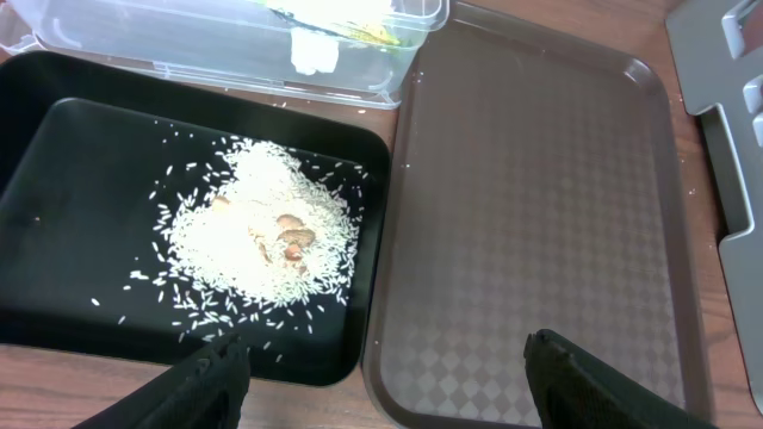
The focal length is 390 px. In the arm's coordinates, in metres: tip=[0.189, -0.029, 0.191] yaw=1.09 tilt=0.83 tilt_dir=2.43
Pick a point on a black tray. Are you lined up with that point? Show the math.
Black tray: pixel (88, 113)
Going straight down, the gripper lands at: (315, 354)
Error right in the picture ≈ -0.185 m
Error up in the picture ≈ 0.173 m
Picture right, in the arm's axes = (cos(yaw), sin(yaw)) = (cos(1.09), sin(1.09)) = (0.462, 0.887)
Picture up, in the arm's axes = (-sin(yaw), cos(yaw)) = (-0.887, 0.462)
Move = error right × picture right + error up × picture up = -0.185 × (0.462, 0.887) + 0.173 × (-0.887, 0.462) = (-0.239, -0.084) m
Target = tip + move = (0.189, -0.029) + (-0.239, -0.084) = (-0.050, -0.113) m
Length of the move = √((-0.239)² + (-0.084)²) = 0.253 m
Lined up (within 0.02 m)? 0.253 ≥ 0.02, so no
